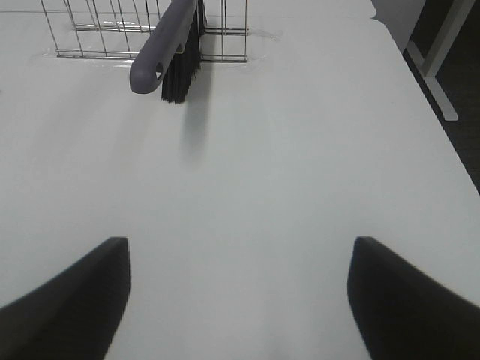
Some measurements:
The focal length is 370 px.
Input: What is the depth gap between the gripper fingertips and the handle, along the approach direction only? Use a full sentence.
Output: Depth-wise, along the approach, the handle lies in front of the fingers by 32.9 cm.
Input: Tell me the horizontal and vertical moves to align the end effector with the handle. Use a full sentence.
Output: Relative to where the gripper currently aims, the handle lies 7.1 cm left and 5.4 cm up.
